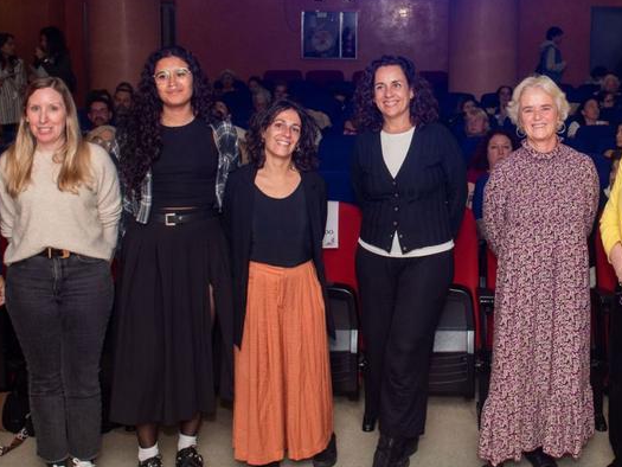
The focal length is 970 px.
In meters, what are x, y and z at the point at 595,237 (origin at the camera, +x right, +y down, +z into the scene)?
(1.35, 0.02, 4.53)

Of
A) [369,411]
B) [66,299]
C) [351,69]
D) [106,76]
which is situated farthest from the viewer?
[351,69]

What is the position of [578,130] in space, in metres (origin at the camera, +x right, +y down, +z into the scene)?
(2.48, -0.95, 8.83)

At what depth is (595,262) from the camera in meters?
4.58

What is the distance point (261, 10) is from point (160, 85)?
47.7 ft

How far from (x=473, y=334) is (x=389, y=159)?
1.17 meters

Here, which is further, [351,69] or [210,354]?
[351,69]

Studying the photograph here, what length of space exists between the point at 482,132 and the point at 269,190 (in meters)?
4.68

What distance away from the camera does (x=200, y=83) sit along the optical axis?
368cm

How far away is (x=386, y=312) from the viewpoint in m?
3.80

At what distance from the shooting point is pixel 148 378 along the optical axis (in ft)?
12.2

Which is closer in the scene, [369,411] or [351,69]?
[369,411]

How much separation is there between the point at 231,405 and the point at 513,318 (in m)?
1.66

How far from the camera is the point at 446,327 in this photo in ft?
14.8

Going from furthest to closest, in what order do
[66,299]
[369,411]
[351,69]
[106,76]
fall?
[351,69], [106,76], [369,411], [66,299]

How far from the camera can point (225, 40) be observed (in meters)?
17.8

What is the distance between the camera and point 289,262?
3734mm

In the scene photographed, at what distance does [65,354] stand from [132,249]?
1.48 ft

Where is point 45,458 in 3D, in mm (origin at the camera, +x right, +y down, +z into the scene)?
(-997, 846, 3724)

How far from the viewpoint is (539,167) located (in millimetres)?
3502

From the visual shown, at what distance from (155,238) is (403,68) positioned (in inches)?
45.1

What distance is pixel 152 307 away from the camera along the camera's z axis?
12.1 ft

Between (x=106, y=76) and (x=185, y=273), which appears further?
(x=106, y=76)
